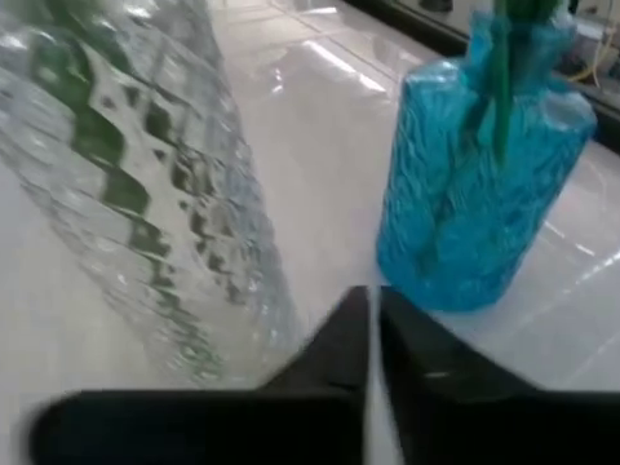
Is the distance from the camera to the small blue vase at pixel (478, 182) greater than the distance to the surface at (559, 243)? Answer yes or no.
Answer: no
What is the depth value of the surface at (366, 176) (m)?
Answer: That's 0.244 meters.
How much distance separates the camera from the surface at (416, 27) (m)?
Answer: 0.385 meters, roughly.
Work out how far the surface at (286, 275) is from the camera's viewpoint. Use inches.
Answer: Looks like 7.6 inches.
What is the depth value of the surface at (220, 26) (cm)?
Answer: It's about 40.1 centimeters away.
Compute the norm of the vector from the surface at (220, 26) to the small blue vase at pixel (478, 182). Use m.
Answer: Around 0.347 meters.
